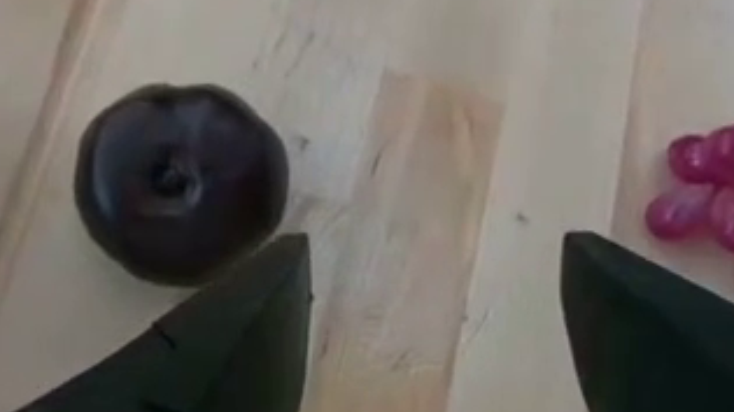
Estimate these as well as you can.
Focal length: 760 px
Looking at pixel <411, 57> and the dark plum at <178, 182>, what sits nearer the lens is the dark plum at <178, 182>.
Taking depth into account, pixel <196, 282> and the dark plum at <178, 182> are 1.1 in apart.
The range from the camera to pixel <178, 10> is 9.7 in.
